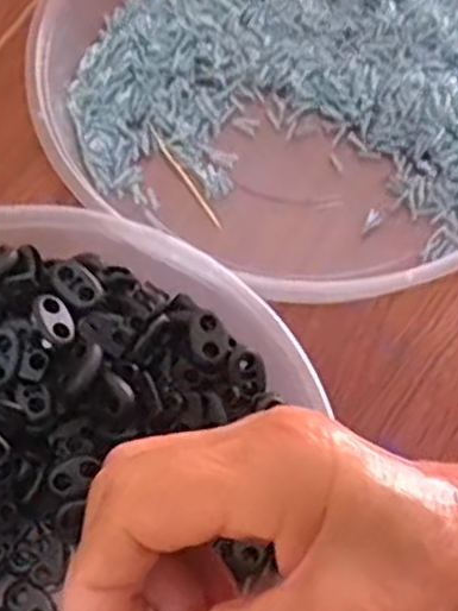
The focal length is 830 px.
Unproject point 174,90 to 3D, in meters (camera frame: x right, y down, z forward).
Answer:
(-0.025, -0.097, 0.397)

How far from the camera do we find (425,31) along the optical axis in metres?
0.405

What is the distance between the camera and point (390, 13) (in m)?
0.412

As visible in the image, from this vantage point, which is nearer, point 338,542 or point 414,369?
point 338,542

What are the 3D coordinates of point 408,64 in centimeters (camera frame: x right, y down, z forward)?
(8.4, -11.1, 39.6)

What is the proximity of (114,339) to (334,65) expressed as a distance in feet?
0.594

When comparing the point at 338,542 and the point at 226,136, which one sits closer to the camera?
the point at 338,542

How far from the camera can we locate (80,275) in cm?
31.0

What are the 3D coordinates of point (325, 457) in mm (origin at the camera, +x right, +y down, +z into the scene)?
(22, 34, 183)

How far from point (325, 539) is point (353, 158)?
0.235m

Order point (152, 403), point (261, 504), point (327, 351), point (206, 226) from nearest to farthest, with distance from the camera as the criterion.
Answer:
point (261, 504), point (152, 403), point (327, 351), point (206, 226)

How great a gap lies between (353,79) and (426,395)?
0.512 ft

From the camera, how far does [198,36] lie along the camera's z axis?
405mm

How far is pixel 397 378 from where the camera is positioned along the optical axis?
0.333 metres

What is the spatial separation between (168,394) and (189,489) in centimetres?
11.4

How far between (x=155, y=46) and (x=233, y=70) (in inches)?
1.50

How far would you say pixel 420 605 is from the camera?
0.598 ft

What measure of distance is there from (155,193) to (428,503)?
223 mm

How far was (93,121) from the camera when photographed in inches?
15.25

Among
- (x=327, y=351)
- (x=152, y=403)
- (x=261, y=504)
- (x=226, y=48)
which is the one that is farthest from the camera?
(x=226, y=48)

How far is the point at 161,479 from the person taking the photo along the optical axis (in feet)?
0.614

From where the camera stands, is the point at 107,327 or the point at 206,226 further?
the point at 206,226

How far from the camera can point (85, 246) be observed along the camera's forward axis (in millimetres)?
330
